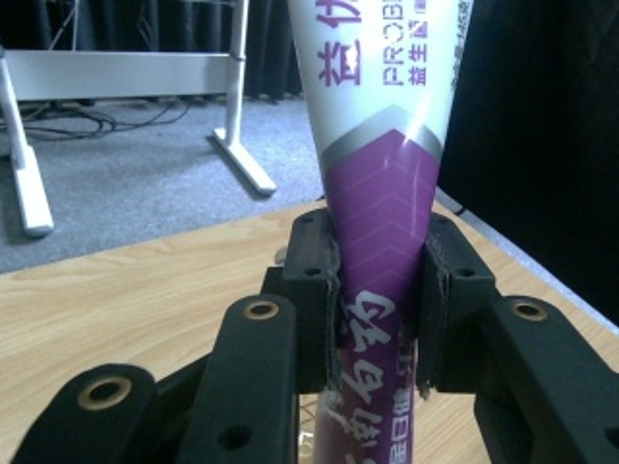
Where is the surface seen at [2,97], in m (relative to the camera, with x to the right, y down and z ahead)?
(-0.922, -0.405, 1.305)

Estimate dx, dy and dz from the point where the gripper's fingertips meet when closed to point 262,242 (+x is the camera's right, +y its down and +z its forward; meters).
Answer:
(-0.065, 0.009, 0.339)

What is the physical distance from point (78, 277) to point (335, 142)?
35.7 cm

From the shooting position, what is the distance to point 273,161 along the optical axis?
6.120 feet

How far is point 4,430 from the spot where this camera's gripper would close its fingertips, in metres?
0.280

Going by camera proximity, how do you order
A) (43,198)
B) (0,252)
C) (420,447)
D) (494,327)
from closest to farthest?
(494,327), (420,447), (0,252), (43,198)

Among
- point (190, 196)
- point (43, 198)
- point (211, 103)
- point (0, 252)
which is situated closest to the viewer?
point (0, 252)

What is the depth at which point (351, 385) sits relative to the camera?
95mm

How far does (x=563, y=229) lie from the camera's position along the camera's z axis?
1205 millimetres

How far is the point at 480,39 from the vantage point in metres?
1.333

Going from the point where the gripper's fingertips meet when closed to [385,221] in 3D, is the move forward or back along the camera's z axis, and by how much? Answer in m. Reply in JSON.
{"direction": "back", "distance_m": 0.026}

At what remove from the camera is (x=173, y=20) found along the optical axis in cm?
189.0

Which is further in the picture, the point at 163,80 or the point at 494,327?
the point at 163,80

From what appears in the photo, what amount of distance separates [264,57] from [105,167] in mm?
1122

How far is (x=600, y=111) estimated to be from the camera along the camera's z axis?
1068 mm

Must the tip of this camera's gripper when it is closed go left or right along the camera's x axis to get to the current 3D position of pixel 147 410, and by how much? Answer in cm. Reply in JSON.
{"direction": "left", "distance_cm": 3.7}

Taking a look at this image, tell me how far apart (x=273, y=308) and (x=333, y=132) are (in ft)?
0.119

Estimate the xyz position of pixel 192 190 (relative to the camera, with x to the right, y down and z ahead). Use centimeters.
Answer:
(-43.1, -15.4, 158.1)

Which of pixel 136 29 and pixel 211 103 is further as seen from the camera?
pixel 211 103

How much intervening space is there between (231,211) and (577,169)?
1.109m

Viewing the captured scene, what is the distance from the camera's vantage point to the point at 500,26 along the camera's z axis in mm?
1267

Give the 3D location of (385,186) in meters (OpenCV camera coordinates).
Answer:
(0.015, -0.009, 0.084)

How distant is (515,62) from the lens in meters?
1.246

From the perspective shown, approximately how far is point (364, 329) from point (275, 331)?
0.029 metres

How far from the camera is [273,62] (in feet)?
7.710

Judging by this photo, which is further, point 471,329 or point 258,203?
point 258,203
